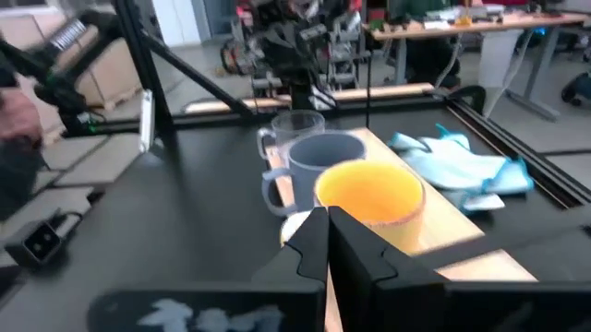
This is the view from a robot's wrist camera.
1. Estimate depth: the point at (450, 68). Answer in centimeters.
Roughly 257.3 centimeters
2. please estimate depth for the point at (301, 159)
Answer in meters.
Roughly 0.350 meters
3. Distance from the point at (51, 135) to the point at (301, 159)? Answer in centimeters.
Roughly 332.8 centimeters
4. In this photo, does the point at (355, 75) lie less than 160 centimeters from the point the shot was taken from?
No
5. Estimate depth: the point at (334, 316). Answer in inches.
Roughly 9.9 inches
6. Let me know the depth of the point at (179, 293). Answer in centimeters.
Roughly 3.5 centimeters
